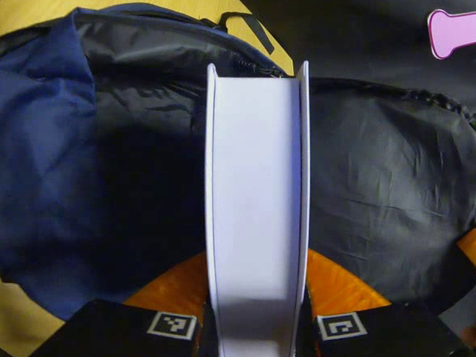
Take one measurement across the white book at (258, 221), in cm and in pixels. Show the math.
Physical size ~ 4.1 cm
Edge pixels: (205, 221), (309, 221)
Size in the image = 309 - 205 = 104 px
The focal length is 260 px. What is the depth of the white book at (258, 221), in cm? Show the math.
Distance = focal length * physical size / size in the image = 260 * 4.1 / 104 = 10.2 cm
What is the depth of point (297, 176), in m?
0.10
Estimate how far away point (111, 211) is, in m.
0.17
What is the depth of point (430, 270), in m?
0.16
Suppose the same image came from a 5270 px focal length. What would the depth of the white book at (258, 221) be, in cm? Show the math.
Distance = focal length * physical size / size in the image = 5270 * 4.1 / 104 = 207.8 cm
